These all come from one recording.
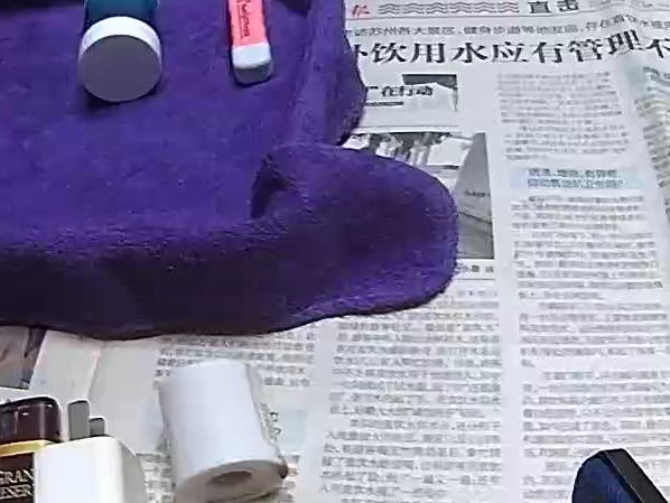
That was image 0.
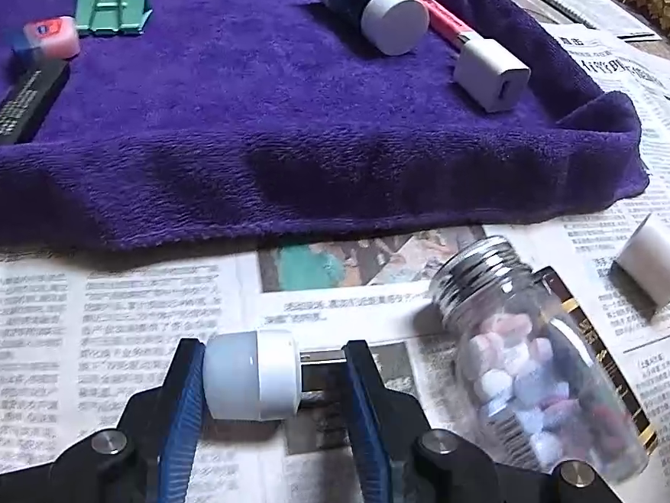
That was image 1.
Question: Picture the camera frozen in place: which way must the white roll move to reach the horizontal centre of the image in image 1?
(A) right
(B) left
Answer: B

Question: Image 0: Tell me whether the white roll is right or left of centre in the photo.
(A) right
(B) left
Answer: B

